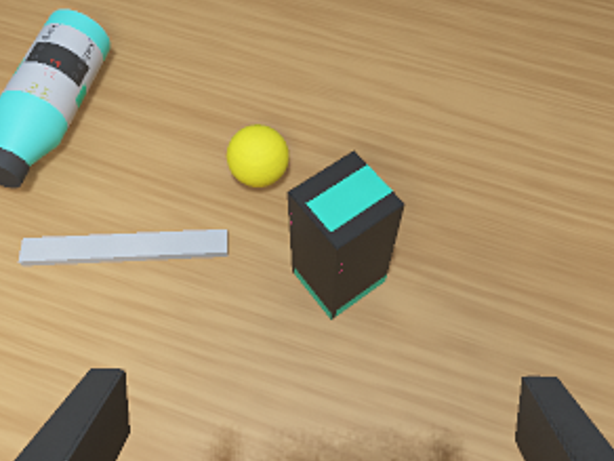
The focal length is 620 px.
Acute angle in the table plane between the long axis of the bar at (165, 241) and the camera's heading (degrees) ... 88
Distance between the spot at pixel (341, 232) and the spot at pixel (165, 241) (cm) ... 15
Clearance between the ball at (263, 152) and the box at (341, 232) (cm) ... 5
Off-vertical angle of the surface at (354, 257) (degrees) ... 0
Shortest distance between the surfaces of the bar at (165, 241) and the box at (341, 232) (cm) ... 4
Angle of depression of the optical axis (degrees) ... 62
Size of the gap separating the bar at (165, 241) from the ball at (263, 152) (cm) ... 3
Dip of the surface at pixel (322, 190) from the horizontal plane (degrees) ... 0
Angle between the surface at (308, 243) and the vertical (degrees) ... 0
